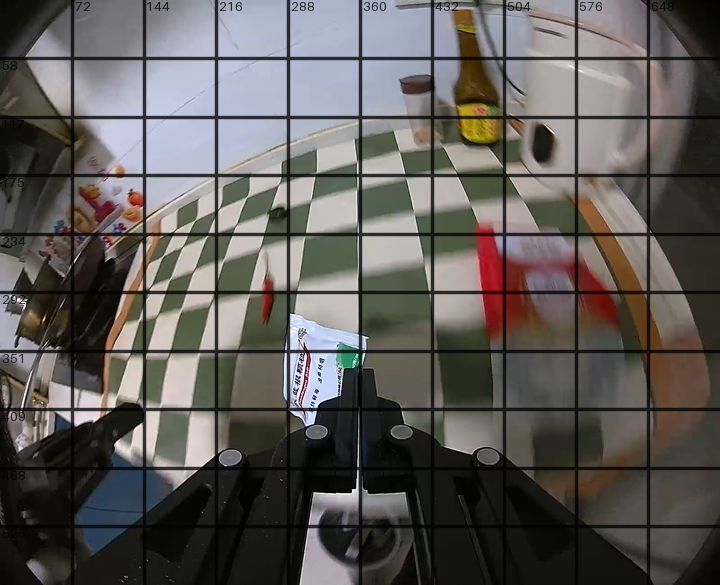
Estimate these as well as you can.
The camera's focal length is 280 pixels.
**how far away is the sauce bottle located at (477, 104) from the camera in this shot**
12.5 inches

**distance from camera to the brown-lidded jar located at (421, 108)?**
14.1 inches

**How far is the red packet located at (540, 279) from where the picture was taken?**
10.5 inches

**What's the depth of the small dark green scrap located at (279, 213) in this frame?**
17.3 inches

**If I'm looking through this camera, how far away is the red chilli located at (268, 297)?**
14.4 inches

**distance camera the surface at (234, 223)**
19.2 inches

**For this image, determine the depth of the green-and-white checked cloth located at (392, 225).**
14.3 inches

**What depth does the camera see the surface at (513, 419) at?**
8.5 inches

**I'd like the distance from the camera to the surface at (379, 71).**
12.5 inches

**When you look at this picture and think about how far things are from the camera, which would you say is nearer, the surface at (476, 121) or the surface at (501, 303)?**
The surface at (501, 303)

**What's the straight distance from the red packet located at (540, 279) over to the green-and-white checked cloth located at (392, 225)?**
7.9 inches

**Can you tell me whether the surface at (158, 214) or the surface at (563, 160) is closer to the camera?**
The surface at (563, 160)

